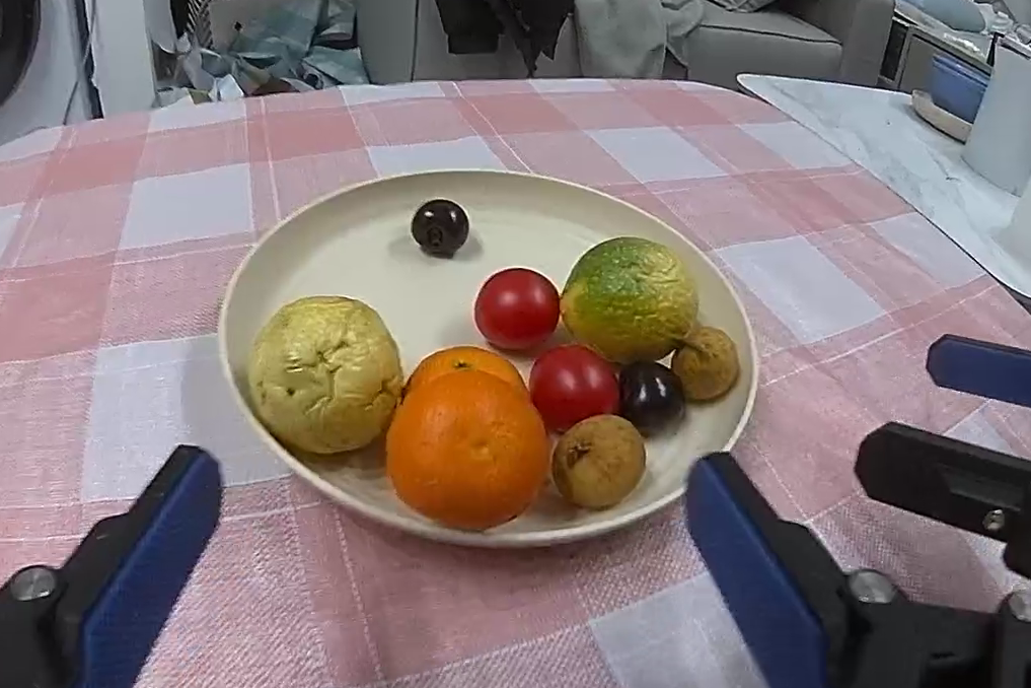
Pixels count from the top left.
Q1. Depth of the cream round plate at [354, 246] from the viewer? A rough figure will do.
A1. approximately 321 mm

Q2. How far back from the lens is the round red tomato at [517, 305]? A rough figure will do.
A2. approximately 259 mm

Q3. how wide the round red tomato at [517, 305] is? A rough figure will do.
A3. approximately 36 mm

